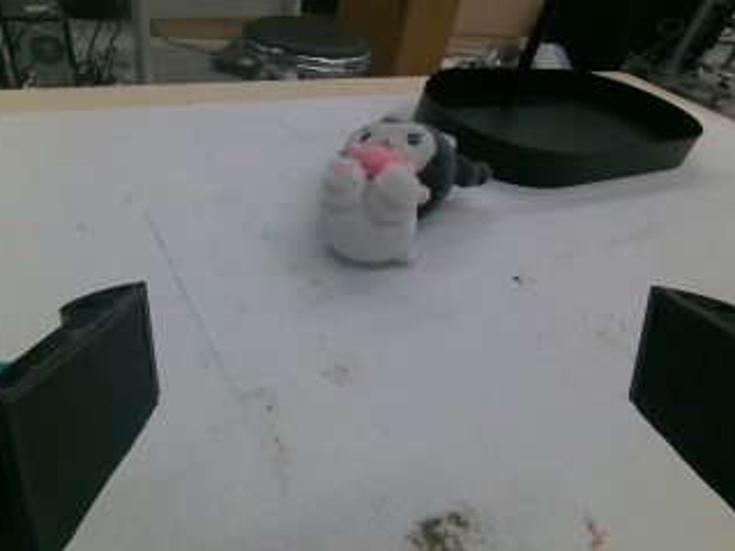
dist point (508, 183) to point (544, 335)? [centimeters] Return JSON. -> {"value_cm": 15.5}
camera distance: point (342, 381) less than point (24, 220)? Return JSON. -> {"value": true}
how far between point (206, 427) and point (342, 381)
[centimeters] Return JSON. -> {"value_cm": 5.6}
what is distance of point (657, 31) to the camera
[centimeters] Return JSON. -> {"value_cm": 271.1}
In this image, which is closer: point (558, 238) or point (206, 427)? Return JSON. -> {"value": "point (206, 427)"}
camera to point (508, 183) distance pls
[centimeters] Return JSON. -> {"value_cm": 37.1}
Point (544, 335) — depth? [centimeters] Return JSON. -> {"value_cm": 25.1}
